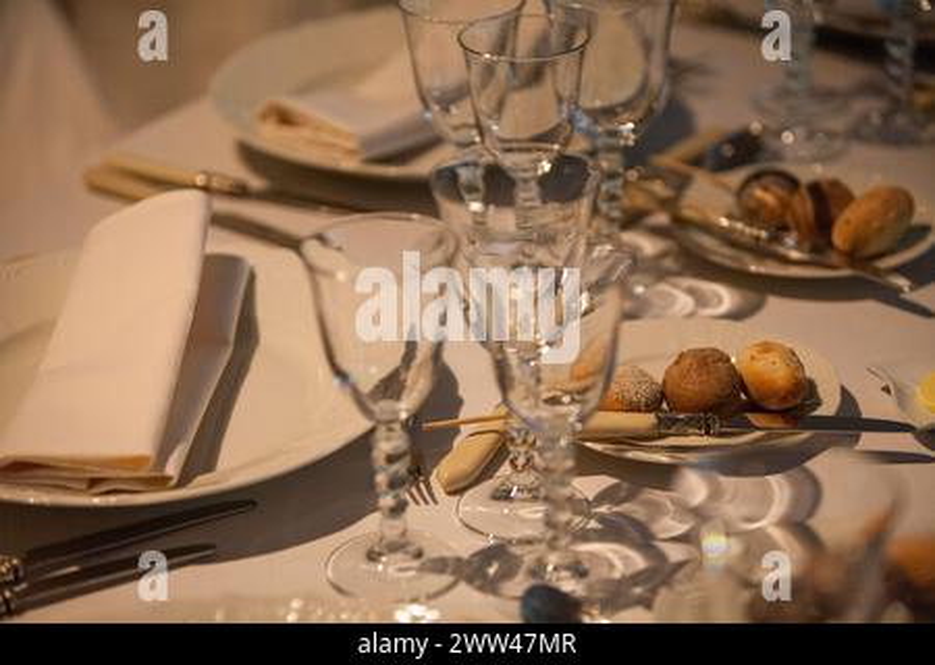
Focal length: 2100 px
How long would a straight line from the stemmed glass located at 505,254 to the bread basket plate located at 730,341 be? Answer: approximately 16.7 cm
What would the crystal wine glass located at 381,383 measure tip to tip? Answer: approximately 17.5 cm
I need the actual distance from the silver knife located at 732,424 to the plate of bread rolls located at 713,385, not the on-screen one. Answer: approximately 2.2 cm
